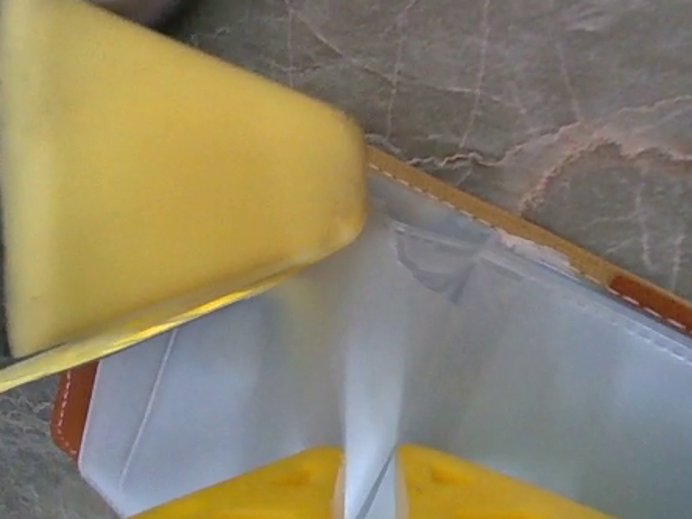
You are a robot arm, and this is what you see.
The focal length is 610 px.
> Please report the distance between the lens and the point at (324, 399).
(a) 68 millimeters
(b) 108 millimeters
(b)
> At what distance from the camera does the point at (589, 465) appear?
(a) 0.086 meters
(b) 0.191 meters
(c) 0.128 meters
(a)
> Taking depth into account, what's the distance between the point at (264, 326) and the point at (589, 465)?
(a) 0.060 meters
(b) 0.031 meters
(a)
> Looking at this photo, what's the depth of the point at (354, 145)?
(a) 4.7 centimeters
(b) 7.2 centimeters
(b)
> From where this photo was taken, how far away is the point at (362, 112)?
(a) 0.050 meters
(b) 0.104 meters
(b)
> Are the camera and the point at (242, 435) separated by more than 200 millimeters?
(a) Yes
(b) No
(b)
